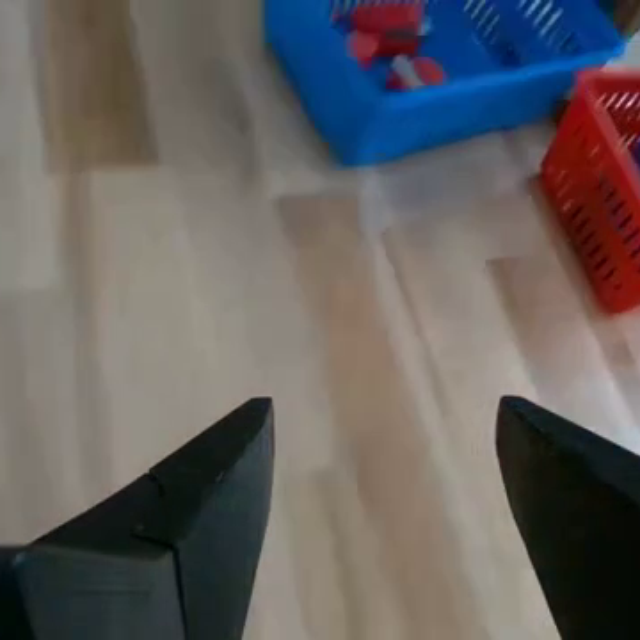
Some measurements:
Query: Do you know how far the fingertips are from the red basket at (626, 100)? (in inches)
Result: 9.9 inches.
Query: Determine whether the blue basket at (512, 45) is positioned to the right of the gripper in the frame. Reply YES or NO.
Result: YES.
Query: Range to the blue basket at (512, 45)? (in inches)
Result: 12.6 inches.
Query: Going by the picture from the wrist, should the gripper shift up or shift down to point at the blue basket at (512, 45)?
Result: Up.
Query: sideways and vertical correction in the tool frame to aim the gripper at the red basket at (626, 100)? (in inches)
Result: Right by 5.1 inches, up by 2.3 inches.
